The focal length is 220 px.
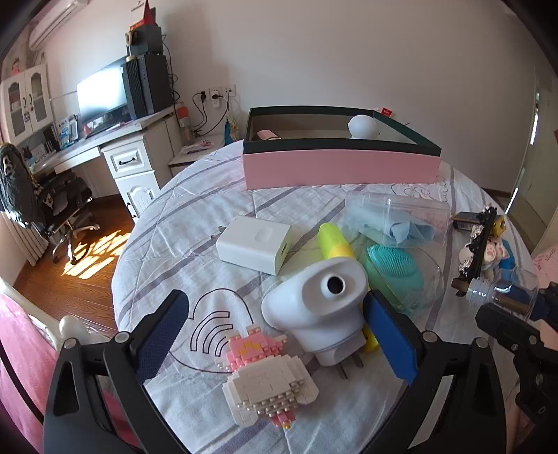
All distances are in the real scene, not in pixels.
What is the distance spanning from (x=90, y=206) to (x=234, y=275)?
241.5 cm

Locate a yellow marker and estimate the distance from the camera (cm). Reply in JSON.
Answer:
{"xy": [335, 241], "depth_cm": 15.5}

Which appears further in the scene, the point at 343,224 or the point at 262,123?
the point at 262,123

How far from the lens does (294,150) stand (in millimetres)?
228

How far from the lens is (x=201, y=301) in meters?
0.140

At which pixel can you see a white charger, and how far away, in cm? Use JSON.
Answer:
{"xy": [255, 244], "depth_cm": 15.6}

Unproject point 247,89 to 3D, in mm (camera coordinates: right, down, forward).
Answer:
(-166, -886, 1150)

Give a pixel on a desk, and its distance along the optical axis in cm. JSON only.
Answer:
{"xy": [105, 140], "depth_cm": 77.8}

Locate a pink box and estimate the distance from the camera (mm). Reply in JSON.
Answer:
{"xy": [342, 168], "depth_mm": 244}

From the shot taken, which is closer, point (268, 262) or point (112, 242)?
point (268, 262)

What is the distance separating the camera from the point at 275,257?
14.7cm

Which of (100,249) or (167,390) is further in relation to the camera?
(100,249)

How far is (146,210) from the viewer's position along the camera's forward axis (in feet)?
0.764

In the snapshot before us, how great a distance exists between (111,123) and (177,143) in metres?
0.579

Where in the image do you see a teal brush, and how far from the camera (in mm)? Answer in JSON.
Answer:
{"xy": [391, 262], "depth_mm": 127}

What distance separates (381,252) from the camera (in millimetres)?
134

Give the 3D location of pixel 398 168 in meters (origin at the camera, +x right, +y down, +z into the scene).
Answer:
(0.166, -0.082, 0.244)

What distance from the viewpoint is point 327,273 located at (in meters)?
0.096

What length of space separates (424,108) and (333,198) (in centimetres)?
167.8

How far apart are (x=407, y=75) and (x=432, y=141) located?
0.602m

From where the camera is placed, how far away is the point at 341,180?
0.835 feet

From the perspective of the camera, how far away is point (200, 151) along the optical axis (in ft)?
3.649
